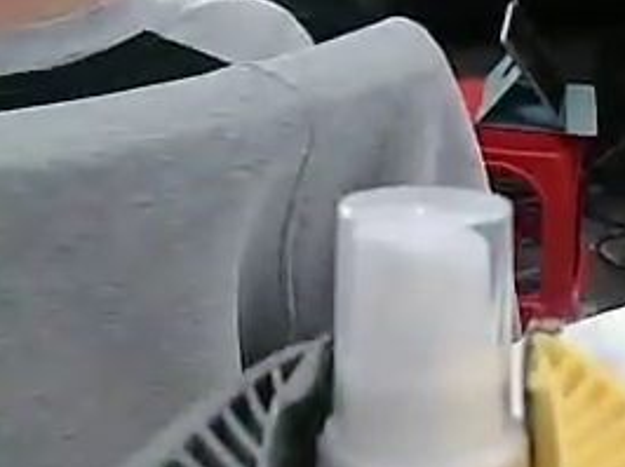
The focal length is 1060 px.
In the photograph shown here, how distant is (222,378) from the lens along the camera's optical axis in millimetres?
499

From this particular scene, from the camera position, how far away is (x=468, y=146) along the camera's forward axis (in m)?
0.54

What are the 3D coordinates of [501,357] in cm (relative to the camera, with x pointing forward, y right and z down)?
(11.6, 2.1, 1.4)

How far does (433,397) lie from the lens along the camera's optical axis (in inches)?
4.45

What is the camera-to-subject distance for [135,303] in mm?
454

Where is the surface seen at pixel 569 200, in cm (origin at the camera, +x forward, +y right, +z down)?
(176.0, 43.4, -5.4)

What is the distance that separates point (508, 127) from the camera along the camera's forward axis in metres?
1.80

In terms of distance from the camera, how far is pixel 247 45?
0.53m

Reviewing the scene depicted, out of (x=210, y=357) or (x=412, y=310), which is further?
(x=210, y=357)

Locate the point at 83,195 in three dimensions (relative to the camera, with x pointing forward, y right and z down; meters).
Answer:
(0.418, -0.086, -0.015)

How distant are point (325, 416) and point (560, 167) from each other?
1.68 meters

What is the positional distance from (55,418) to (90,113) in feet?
0.45

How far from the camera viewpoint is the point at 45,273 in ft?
1.40

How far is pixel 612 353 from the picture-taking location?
576mm

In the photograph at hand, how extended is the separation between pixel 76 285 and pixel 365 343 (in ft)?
1.10

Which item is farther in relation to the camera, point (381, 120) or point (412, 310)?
point (381, 120)

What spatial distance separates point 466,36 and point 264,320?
2190mm

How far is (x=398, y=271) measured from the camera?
11.2 centimetres

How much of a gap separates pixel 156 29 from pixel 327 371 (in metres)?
0.42
